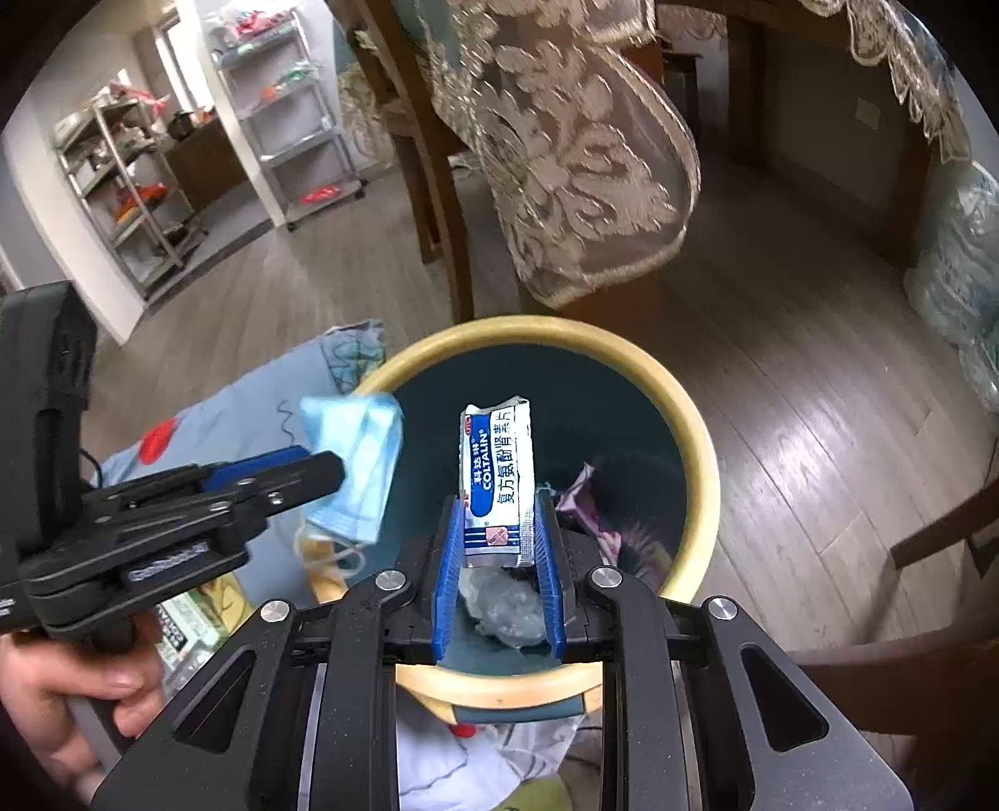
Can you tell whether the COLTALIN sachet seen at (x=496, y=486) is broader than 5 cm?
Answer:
No
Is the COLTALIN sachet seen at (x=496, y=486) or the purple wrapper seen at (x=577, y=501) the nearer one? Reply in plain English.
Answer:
Measured from the camera, the closer of the COLTALIN sachet seen at (x=496, y=486) and the purple wrapper seen at (x=577, y=501) is the COLTALIN sachet.
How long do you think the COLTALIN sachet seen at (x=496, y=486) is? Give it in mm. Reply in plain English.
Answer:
Measured along its longest side, the COLTALIN sachet seen at (x=496, y=486) is about 54 mm.
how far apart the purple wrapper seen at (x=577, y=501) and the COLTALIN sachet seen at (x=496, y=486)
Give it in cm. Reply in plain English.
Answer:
The estimated distance from the COLTALIN sachet seen at (x=496, y=486) to the purple wrapper seen at (x=577, y=501) is 24.8 cm.
